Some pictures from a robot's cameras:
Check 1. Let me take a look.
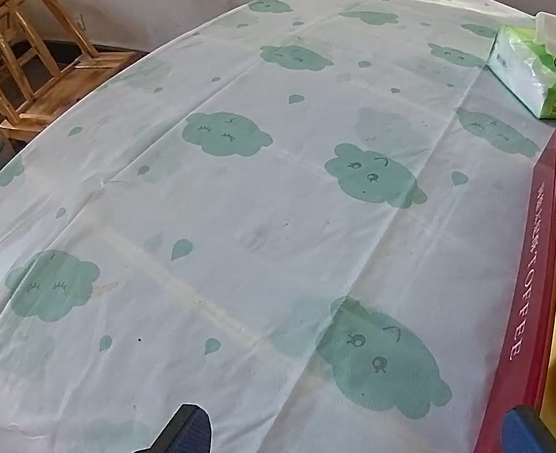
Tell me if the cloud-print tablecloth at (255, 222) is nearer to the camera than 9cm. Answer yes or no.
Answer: no
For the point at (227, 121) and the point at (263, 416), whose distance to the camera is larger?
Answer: the point at (227, 121)
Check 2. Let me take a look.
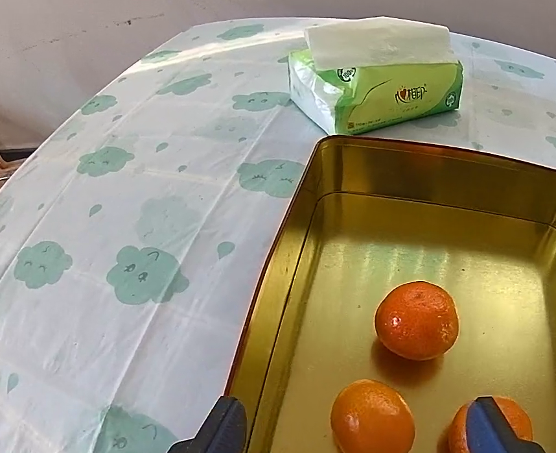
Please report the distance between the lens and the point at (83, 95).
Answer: around 120.9cm
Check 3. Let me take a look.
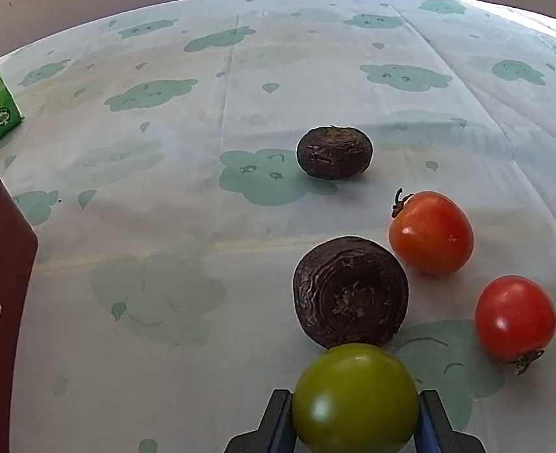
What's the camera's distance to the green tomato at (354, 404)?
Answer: around 9.2cm
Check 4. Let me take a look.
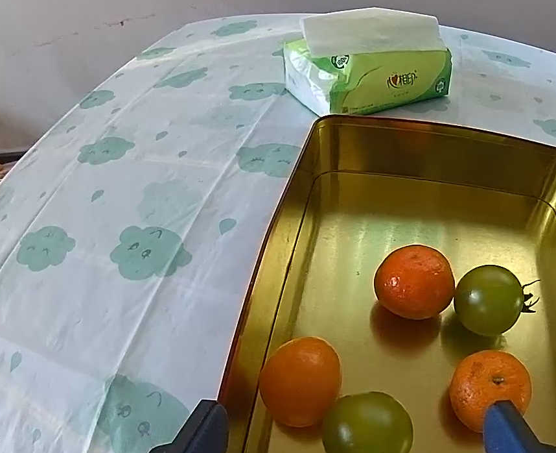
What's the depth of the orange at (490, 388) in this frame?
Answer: around 13.7cm
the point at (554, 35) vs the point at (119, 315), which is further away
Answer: the point at (554, 35)
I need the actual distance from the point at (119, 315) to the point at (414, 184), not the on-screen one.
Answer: around 21.4cm
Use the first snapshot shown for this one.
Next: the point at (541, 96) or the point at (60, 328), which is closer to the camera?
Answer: the point at (60, 328)
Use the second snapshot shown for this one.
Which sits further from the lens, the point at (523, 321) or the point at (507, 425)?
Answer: the point at (523, 321)
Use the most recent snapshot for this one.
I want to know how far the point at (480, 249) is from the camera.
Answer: around 22.3cm
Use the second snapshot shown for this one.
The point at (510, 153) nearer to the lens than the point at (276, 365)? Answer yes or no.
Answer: no
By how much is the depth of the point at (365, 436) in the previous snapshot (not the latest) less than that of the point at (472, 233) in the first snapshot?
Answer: 12.0cm
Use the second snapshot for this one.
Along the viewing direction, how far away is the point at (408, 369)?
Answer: around 18.2cm
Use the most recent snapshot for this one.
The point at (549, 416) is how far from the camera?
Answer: around 14.5cm
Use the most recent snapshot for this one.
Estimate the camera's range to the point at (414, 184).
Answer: around 26.9cm
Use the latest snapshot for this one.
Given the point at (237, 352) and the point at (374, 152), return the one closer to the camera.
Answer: the point at (237, 352)
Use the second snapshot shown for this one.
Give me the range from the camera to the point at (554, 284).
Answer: around 20.2cm
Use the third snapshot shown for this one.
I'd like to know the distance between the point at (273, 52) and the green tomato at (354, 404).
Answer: around 29.2cm
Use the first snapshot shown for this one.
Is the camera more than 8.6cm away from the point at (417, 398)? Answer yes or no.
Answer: yes
